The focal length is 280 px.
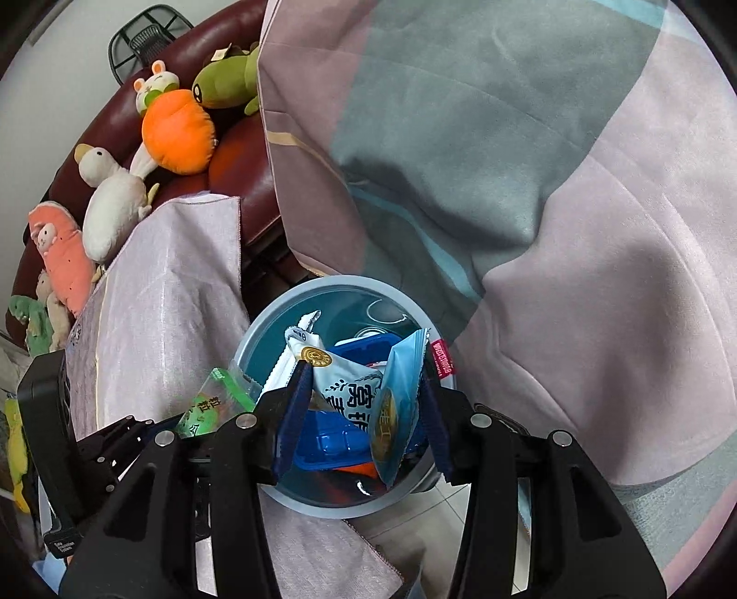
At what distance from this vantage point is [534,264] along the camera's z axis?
10.2 centimetres

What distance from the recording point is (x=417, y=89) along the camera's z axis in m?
0.12

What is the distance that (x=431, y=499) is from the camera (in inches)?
19.77

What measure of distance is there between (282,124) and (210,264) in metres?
0.27

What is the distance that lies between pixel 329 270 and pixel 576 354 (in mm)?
350

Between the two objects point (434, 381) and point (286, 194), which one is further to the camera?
point (286, 194)

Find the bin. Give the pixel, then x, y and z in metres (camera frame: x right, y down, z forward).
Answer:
(277, 314), at (-0.096, 0.018, 0.303)

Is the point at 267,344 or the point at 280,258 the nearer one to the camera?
the point at 267,344

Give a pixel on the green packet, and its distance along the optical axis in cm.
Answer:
(207, 406), 16.8 cm

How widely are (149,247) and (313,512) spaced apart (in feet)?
1.55

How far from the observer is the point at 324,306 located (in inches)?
12.48

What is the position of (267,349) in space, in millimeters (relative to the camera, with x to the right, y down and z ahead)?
(-112, 60, 314)

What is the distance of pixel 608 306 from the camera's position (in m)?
0.08

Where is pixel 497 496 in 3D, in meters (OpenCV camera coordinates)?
(0.029, 0.043, 0.045)

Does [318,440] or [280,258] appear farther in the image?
[280,258]

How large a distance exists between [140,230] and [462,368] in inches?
24.14

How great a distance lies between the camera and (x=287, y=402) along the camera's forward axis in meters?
0.08

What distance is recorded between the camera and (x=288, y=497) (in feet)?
0.67

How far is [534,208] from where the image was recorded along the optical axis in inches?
4.09
